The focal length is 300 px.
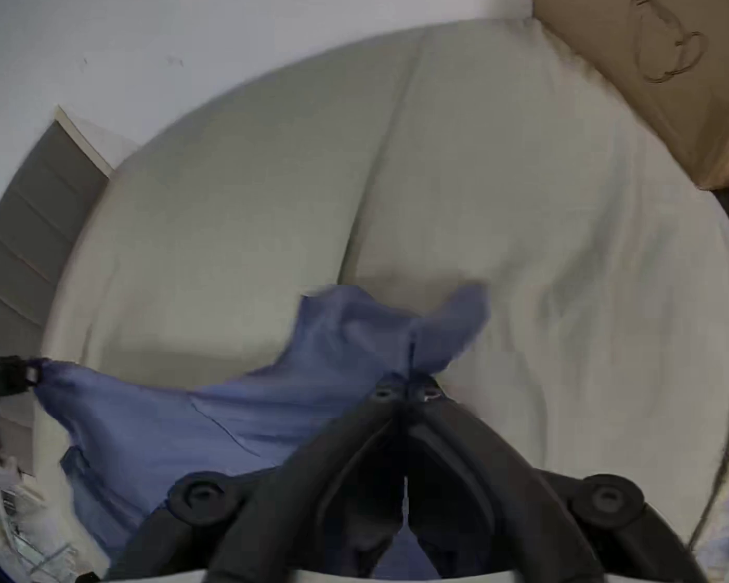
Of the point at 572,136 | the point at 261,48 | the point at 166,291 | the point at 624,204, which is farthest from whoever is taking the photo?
the point at 261,48

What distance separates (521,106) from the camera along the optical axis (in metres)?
0.269

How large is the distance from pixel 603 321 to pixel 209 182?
513mm

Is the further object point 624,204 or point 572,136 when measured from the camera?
point 572,136

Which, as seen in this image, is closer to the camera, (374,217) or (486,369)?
(486,369)

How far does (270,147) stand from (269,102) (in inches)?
7.16

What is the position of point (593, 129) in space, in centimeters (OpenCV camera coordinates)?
(25.2, -17.6, 22.5)

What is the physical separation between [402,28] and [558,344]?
71.2 cm

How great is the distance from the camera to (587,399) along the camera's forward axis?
0.494 ft

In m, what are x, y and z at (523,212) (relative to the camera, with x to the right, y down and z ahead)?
(0.134, -0.065, 0.218)

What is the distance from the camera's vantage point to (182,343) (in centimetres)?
28.5

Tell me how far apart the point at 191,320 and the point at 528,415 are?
32.5 cm

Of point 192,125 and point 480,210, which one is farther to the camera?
point 192,125

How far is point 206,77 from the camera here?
0.603m

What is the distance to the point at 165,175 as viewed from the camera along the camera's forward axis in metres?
0.496

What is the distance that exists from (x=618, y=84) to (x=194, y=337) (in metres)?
0.636

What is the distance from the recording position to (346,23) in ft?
1.606

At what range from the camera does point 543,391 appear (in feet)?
0.541

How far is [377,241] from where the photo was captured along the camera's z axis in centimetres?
25.3

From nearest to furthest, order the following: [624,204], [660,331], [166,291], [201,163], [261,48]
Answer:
[660,331], [624,204], [166,291], [201,163], [261,48]

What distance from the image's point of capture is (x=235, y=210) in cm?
34.2

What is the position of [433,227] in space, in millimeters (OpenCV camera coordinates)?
(58, -54, 241)

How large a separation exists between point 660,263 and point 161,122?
47.26 inches
